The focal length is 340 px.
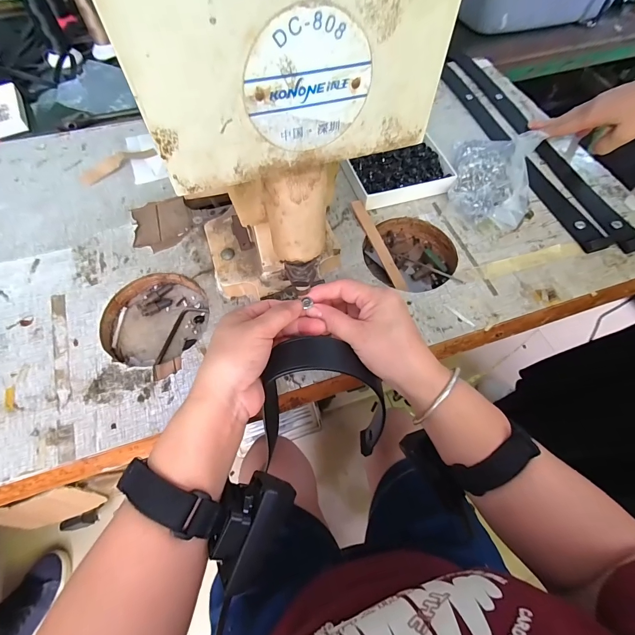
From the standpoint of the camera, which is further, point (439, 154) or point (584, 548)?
point (439, 154)

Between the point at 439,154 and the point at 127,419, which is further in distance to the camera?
the point at 439,154

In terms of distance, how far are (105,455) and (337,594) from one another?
11.88 inches

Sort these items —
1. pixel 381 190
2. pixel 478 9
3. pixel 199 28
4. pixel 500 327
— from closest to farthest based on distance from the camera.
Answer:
pixel 199 28 → pixel 500 327 → pixel 381 190 → pixel 478 9

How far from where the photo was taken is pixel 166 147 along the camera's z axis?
134 millimetres

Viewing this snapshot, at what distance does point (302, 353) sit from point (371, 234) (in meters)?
0.226

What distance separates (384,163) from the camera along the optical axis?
1.503 feet

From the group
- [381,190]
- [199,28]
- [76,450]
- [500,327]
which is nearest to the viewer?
[199,28]

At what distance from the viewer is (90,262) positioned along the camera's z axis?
40.5 cm

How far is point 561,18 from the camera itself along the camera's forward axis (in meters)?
0.734

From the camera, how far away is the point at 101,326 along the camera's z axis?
0.369 metres

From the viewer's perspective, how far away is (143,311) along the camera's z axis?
0.389 meters

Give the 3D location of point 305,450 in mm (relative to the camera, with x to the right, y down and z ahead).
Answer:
(-34, 385, 985)

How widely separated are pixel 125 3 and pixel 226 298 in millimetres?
302

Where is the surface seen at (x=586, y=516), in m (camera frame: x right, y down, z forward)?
(0.190, 0.141, 0.241)

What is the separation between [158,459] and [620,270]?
0.526 meters

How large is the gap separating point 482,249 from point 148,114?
1.323 feet

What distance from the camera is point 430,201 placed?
46.5 cm

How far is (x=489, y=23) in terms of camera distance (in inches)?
27.62

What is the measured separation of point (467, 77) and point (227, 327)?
2.118 ft

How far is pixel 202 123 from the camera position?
0.131 m

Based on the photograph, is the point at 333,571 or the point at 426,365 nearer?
the point at 426,365

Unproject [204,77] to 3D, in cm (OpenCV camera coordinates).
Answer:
(-3.9, -8.3, 11.8)
